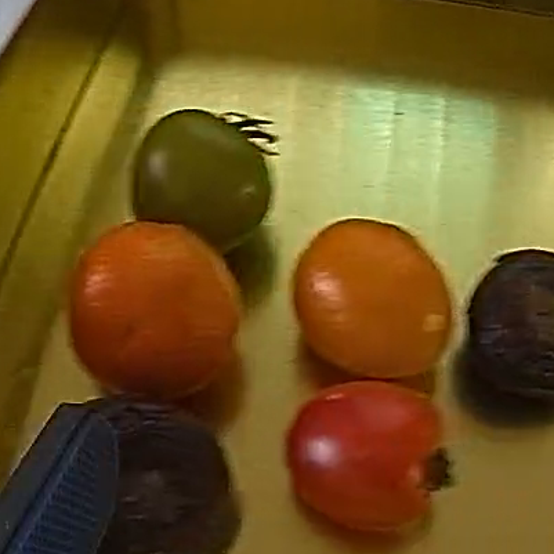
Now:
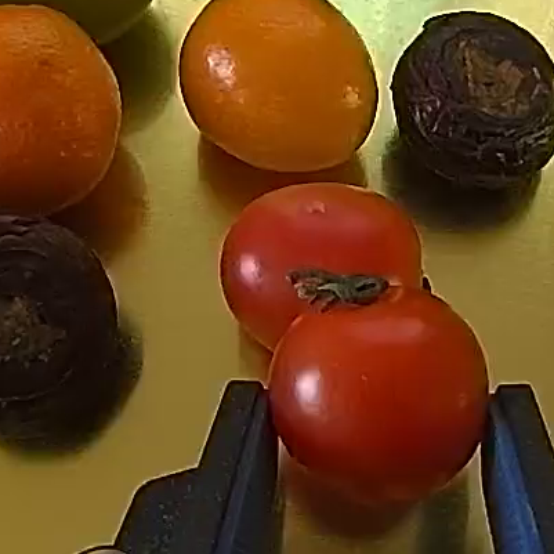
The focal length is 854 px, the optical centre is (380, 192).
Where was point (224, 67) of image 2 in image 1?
[330, 291]
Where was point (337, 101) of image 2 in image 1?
[422, 325]
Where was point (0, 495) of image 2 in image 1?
out of view
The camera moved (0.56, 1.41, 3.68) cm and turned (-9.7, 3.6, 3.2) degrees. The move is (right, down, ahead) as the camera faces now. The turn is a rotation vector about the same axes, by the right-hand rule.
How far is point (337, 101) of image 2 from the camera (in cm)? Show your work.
In image 1: (422, 325)
Lens distortion: small
Corrected for the turn = (422, 325) rotated by (9.7, -3.6, -3.2) degrees = (371, 178)
Parallax in y = 178 - 101 = 77 px
Pixels from centre = 178 - 192 = -14 px
Depth = (focal length · move down - pixels from centre · move ahead) / parallax = (854 · 1.41 - (-14) · 3.68) / 77 = (1204.14 - (-51.52)) / 77 = 1255.66 / 77 = 16.3 cm
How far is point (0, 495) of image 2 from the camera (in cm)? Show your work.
In image 1: out of view, so can't triangulate
Depth ≈ 13.8 cm
